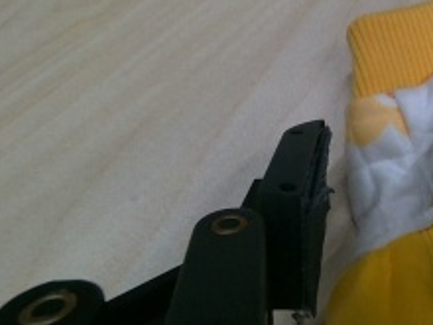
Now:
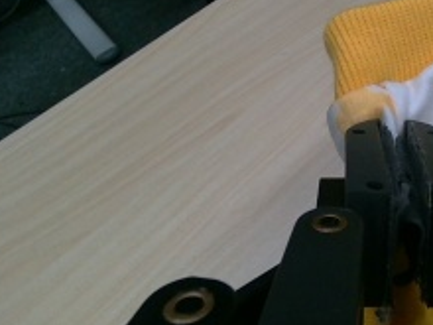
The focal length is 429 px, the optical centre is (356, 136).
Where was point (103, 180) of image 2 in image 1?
out of view
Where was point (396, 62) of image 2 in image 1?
moved
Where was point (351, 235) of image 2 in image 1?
on the gripper
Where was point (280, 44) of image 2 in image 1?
out of view
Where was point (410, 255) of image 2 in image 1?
on the gripper
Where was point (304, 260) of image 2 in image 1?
on the gripper
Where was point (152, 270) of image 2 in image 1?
out of view
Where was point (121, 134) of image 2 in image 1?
out of view
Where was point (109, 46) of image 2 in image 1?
out of view
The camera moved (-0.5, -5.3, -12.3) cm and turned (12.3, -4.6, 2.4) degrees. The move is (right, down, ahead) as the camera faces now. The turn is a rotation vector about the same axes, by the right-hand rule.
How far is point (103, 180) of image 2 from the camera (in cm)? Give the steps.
Same point in image 1: out of view, so can't triangulate
Depth by eye ≈ 28.5 cm
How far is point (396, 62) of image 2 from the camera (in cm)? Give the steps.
Same point in image 1: it moved, so can't triangulate
Depth by eye ≈ 11.4 cm
